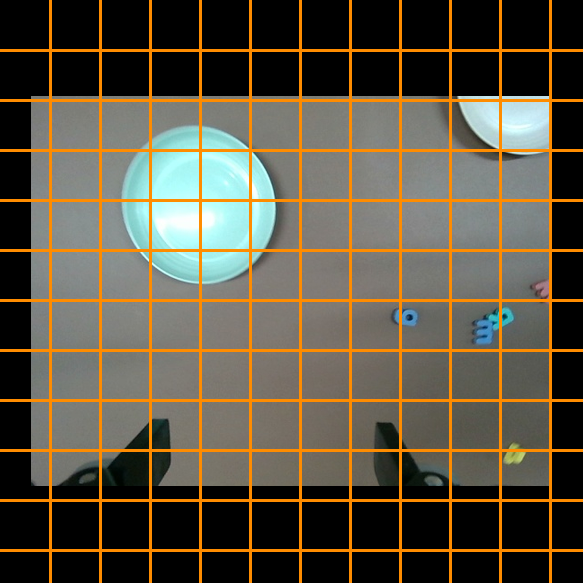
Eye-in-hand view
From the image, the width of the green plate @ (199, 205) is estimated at 20.1 cm.
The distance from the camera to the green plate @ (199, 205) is 47.5 cm.
